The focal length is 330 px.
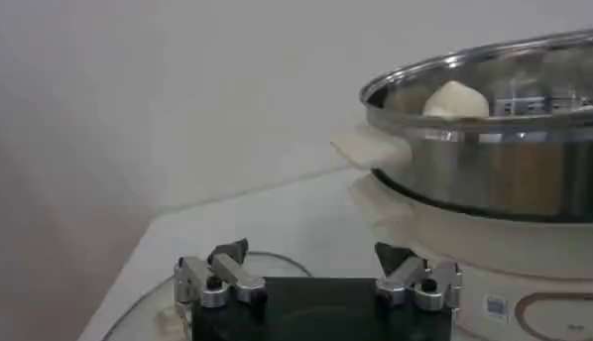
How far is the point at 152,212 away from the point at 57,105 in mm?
281

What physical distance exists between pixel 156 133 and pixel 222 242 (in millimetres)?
268

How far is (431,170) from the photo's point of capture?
0.777 feet

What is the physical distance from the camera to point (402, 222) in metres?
0.279

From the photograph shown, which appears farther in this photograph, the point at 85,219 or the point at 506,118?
the point at 85,219

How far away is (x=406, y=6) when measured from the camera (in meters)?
0.583

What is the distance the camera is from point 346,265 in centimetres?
44.7

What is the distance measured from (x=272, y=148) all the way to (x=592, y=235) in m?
0.542

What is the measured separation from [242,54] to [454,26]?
1.310 ft

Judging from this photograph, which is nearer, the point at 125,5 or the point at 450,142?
the point at 450,142

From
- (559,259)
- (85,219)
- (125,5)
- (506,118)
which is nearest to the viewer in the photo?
(506,118)

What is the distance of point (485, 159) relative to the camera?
0.674ft

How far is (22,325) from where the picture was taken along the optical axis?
2.789ft

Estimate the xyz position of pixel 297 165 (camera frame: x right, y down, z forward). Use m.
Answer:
(0.003, -0.012, 0.701)

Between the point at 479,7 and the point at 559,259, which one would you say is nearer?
the point at 559,259

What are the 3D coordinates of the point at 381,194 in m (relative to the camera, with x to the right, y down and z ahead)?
(0.078, 0.022, 0.300)

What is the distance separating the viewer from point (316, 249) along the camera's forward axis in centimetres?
49.2

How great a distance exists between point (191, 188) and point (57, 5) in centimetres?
40.6

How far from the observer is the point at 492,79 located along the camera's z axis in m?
0.413

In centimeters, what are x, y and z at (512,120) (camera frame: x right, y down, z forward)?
(12.6, -2.9, 18.9)

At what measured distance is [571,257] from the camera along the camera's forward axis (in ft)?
0.695

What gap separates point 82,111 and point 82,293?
0.477 meters

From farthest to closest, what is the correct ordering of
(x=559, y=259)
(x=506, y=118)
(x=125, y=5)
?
(x=125, y=5) → (x=559, y=259) → (x=506, y=118)
